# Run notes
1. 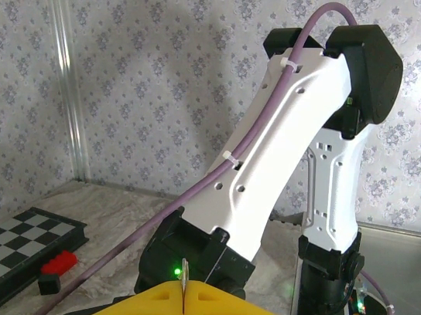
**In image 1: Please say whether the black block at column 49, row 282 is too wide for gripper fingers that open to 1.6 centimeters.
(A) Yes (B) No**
(A)

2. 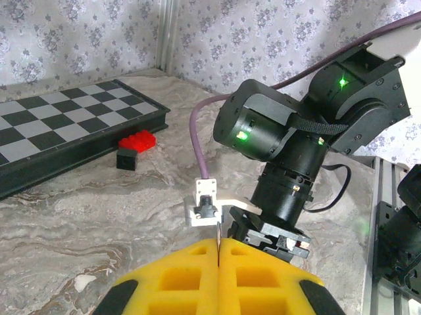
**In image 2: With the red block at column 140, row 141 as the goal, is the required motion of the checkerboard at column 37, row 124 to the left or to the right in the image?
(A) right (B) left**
(A)

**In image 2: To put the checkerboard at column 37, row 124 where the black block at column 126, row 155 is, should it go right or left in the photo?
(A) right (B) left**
(A)

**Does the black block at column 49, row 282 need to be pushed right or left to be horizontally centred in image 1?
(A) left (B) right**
(B)

